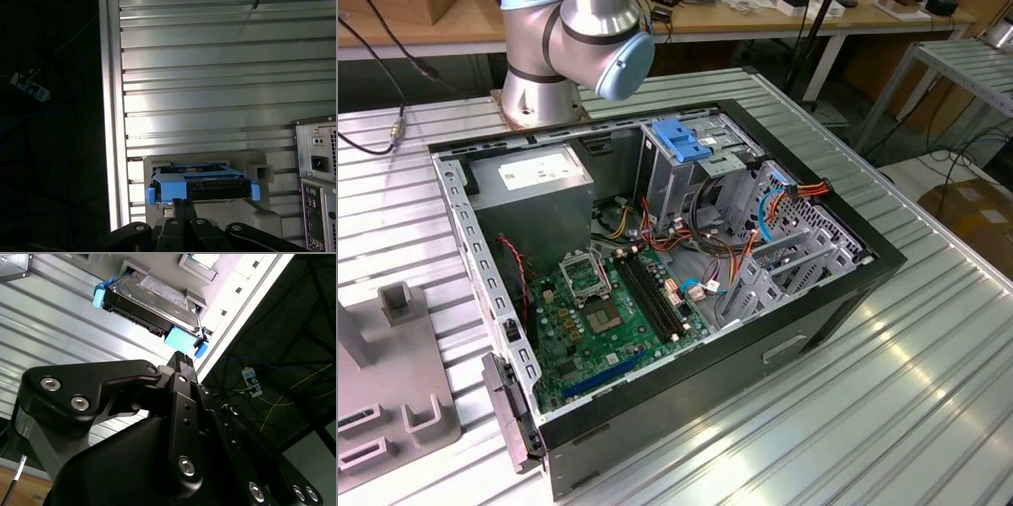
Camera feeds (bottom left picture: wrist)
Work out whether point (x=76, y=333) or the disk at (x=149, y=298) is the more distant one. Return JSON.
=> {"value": "point (x=76, y=333)"}
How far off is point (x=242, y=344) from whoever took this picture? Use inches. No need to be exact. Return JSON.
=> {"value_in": 49}
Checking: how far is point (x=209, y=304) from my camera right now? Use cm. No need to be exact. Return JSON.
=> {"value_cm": 33}
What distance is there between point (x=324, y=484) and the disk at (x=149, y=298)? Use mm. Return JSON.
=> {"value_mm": 1736}
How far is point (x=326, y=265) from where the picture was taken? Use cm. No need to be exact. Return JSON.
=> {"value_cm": 101}
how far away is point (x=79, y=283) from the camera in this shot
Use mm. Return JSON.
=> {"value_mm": 328}
